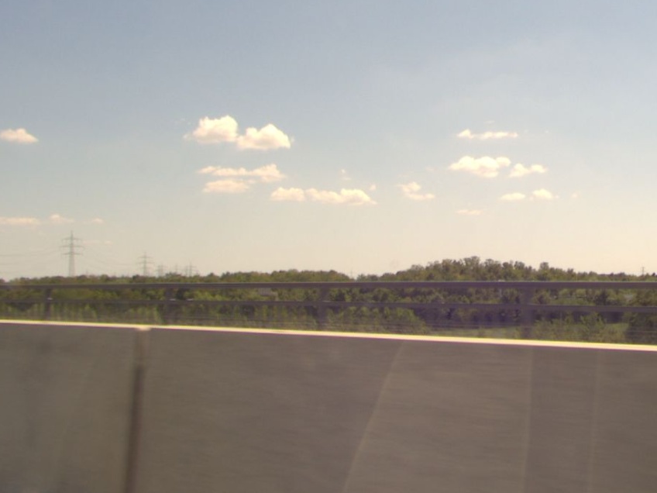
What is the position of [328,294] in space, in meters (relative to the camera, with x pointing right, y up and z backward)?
(0.02, -0.43, -7.17)

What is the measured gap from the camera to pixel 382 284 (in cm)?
672

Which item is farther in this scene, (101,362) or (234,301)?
(234,301)

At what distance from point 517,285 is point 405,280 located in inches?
42.8

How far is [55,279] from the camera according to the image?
9.74 metres

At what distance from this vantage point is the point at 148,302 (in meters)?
8.84

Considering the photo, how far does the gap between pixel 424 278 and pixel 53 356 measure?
3.15m

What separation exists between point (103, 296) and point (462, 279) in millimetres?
4749

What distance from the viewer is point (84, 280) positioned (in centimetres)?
934

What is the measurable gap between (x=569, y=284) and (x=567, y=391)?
63.0 meters

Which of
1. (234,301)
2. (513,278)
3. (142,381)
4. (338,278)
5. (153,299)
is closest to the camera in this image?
(142,381)

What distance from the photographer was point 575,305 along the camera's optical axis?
5501 mm

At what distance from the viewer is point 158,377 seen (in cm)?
385

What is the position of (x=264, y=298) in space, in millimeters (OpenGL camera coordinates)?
(-588, -492, -7596)

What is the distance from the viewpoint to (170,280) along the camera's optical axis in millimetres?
8510

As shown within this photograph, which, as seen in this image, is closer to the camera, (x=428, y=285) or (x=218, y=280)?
(x=428, y=285)

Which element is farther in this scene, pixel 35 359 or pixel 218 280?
pixel 218 280

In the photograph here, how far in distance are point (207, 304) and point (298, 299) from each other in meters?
1.29

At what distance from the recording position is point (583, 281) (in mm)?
5436

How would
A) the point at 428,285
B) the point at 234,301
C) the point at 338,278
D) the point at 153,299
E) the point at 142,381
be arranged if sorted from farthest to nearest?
1. the point at 153,299
2. the point at 234,301
3. the point at 338,278
4. the point at 428,285
5. the point at 142,381

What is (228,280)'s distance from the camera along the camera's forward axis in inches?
312

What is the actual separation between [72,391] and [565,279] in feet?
11.0

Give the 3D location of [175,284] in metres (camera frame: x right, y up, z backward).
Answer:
(-1.58, -0.40, -8.53)
